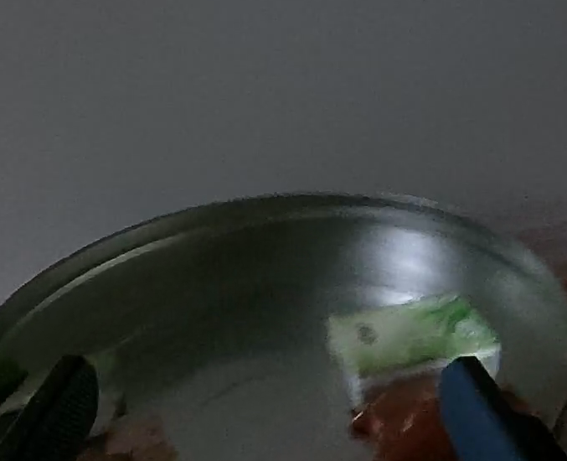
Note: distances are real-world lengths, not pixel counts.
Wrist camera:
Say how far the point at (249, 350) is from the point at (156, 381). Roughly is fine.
2 in
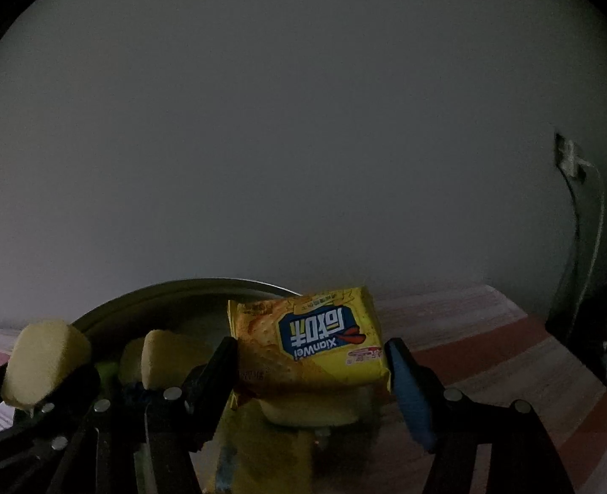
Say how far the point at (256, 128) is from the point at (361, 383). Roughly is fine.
11 in
